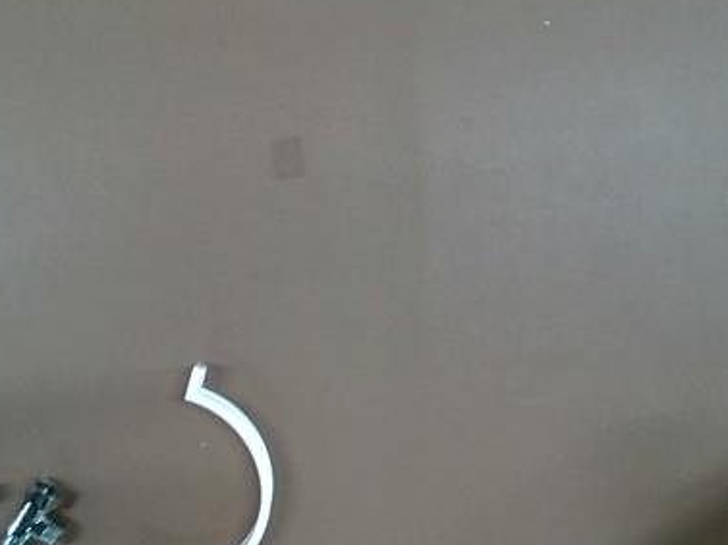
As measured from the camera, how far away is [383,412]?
570 mm

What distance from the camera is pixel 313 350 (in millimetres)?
564

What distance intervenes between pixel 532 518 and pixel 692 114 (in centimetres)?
33.1

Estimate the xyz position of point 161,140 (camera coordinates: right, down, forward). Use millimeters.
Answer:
(-150, -97, 552)

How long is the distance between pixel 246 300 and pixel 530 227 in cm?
22.1

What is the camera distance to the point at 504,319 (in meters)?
0.57

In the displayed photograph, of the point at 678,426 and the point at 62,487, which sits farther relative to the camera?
the point at 678,426

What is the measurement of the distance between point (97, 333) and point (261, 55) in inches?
9.43

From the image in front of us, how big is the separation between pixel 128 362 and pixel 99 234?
0.10 m

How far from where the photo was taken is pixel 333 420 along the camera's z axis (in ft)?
1.86

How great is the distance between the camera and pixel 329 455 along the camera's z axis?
1.860ft

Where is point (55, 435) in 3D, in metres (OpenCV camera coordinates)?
(-0.235, 0.124, 0.550)

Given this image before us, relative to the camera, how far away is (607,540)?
23.05 inches

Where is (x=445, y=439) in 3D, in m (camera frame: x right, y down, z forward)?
(0.062, 0.129, 0.574)

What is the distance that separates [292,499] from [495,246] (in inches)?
9.75

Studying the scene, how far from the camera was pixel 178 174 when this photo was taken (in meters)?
0.55

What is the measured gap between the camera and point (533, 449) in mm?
579

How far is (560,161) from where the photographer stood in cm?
57.6

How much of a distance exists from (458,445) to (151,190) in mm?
302
